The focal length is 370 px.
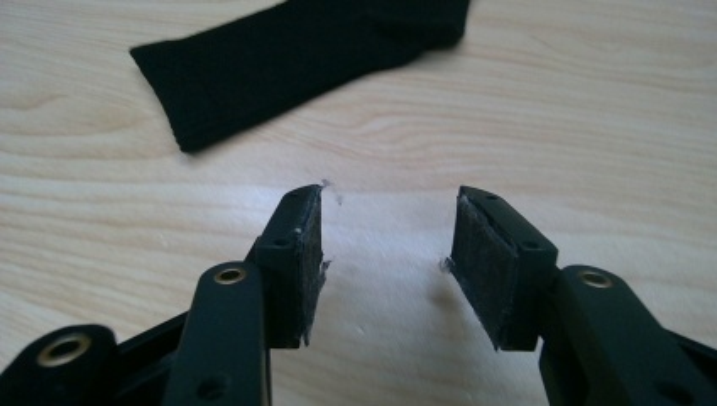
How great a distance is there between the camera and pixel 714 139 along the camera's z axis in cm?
13.9

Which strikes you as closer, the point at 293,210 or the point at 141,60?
the point at 293,210

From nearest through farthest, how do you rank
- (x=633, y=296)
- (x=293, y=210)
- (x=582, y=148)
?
(x=633, y=296)
(x=293, y=210)
(x=582, y=148)

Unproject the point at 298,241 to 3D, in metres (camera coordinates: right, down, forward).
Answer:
(-0.012, 0.008, 0.073)

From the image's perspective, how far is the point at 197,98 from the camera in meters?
0.16

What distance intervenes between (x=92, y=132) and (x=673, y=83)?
0.827ft

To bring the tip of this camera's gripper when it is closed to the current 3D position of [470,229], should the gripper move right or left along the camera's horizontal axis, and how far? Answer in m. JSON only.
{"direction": "right", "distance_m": 0.019}

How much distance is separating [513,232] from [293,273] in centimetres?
4.5

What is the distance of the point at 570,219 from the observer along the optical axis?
0.410 feet

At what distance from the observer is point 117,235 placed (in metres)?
0.13

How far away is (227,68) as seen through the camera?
0.17 metres

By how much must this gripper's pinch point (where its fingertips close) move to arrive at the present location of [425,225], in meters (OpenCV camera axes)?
(0.014, 0.001, 0.015)

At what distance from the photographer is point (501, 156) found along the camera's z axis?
0.14 m

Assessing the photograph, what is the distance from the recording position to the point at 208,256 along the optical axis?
0.13 meters

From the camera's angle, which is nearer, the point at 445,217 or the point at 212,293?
the point at 212,293

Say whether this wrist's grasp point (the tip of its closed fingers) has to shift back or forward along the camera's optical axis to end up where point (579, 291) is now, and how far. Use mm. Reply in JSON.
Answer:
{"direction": "back", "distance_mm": 49}

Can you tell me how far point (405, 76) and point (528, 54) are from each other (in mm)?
59

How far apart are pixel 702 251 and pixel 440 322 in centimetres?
8.8

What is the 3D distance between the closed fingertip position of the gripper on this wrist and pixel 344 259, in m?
0.02

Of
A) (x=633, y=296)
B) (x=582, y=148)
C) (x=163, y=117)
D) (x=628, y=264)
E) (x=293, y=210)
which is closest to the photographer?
(x=633, y=296)

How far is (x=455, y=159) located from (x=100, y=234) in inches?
5.28

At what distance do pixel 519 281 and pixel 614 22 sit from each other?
0.18 metres

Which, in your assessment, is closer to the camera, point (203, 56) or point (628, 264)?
point (628, 264)

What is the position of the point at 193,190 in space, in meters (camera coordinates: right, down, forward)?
(-0.063, -0.005, 0.140)

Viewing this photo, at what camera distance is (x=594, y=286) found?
0.07 metres

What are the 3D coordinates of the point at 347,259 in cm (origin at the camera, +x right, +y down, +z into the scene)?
(-0.3, 1.9, 12.2)

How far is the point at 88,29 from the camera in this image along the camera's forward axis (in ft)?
0.66
